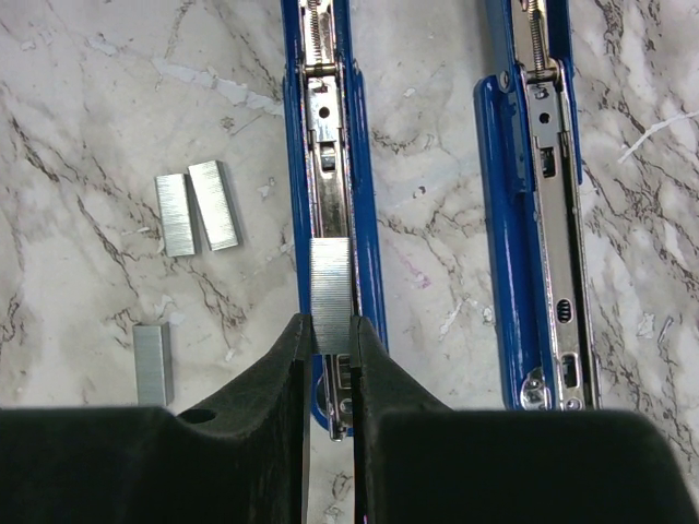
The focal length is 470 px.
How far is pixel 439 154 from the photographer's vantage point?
0.195 metres

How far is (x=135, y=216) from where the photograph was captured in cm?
19.9

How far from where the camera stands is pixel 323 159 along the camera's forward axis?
170 mm

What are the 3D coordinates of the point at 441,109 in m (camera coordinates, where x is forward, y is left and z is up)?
(0.193, -0.038, 0.062)

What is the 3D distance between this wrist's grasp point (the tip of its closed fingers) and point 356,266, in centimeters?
2.5

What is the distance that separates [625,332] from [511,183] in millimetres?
87

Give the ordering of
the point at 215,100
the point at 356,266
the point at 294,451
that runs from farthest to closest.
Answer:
the point at 215,100
the point at 356,266
the point at 294,451

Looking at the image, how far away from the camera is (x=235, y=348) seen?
0.675ft

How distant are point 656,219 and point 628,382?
7.2 centimetres

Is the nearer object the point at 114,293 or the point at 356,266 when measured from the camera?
the point at 356,266

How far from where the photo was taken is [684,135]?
19.4 cm

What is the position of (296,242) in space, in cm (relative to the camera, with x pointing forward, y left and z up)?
(19.5, 2.2, 0.8)

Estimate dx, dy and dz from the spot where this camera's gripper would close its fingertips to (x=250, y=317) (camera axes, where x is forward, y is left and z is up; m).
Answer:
(0.055, 0.038, -0.004)

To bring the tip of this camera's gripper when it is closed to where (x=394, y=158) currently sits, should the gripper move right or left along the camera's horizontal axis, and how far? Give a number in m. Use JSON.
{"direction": "right", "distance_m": 0.023}

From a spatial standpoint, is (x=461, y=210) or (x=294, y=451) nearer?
(x=294, y=451)

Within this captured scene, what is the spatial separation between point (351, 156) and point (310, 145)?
0.015 metres

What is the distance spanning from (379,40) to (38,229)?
0.162 m

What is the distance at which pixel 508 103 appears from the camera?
6.88 inches

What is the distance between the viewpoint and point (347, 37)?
0.590 feet

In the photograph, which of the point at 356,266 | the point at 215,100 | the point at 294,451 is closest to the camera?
the point at 294,451

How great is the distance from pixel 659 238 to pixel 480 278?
7.8 centimetres

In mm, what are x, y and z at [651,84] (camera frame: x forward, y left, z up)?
(192, -124, 73)

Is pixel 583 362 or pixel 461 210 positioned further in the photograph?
pixel 461 210

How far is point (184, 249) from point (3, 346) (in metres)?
0.095

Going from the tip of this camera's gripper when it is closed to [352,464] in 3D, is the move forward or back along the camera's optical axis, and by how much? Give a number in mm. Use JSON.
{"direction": "back", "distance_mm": 102}

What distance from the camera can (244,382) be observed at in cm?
9.1

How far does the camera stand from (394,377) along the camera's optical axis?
9.4 cm
